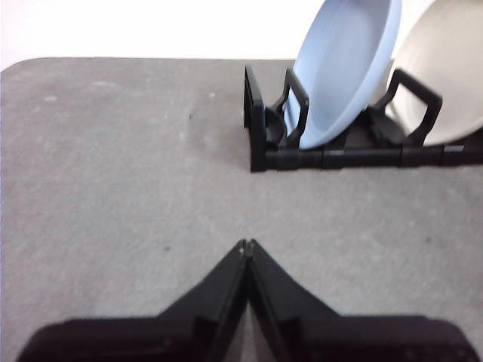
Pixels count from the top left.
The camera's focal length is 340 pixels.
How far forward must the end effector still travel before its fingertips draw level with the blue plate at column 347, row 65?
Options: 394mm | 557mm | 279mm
279mm
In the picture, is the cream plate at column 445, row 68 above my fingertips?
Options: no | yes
yes
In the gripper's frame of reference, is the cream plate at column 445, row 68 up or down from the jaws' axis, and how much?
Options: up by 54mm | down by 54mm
up by 54mm
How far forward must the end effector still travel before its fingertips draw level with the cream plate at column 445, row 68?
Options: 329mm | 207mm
329mm
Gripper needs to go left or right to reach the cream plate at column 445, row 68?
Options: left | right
right
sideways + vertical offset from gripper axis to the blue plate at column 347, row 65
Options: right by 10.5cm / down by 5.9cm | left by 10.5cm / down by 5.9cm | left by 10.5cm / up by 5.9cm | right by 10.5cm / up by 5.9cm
right by 10.5cm / up by 5.9cm
